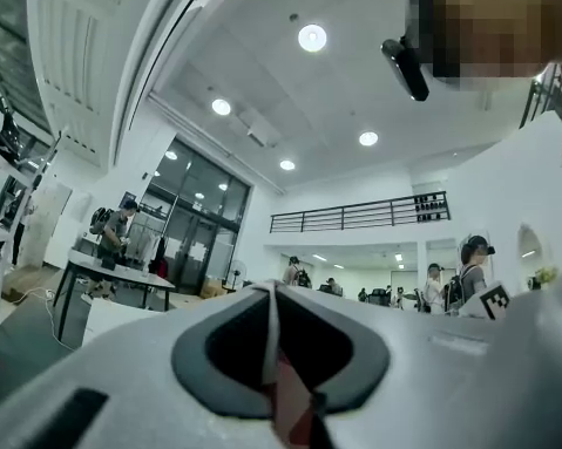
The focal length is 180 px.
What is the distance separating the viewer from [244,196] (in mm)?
6966

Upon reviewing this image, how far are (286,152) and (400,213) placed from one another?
13.945 feet

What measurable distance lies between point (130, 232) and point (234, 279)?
3213 millimetres

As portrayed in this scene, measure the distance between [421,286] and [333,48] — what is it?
5.799m

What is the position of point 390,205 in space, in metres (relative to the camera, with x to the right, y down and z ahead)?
(3.132, -0.473, 4.688)

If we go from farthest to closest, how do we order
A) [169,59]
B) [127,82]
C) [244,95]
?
[244,95]
[169,59]
[127,82]

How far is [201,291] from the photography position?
505.7 cm

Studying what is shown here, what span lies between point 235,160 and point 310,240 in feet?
12.688

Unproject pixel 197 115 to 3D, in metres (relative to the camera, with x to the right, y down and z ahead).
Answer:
(-2.777, -3.629, 4.862)

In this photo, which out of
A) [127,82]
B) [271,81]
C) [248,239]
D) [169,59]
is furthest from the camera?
[248,239]

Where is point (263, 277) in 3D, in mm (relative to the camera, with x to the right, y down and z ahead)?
(-673, 2096, 6917)

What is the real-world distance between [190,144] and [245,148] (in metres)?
2.051

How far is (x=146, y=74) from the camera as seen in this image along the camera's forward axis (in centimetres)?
122.8

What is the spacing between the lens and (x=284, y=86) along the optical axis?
3880 millimetres

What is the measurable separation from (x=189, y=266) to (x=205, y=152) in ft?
12.178

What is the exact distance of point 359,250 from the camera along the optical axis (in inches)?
209.72

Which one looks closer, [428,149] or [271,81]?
[271,81]

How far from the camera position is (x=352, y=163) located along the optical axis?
19.834 ft

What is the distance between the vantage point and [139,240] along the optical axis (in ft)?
12.180

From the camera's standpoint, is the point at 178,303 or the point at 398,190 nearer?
the point at 178,303

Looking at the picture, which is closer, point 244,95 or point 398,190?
point 244,95

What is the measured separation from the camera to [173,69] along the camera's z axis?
3332mm

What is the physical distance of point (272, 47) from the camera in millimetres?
2911
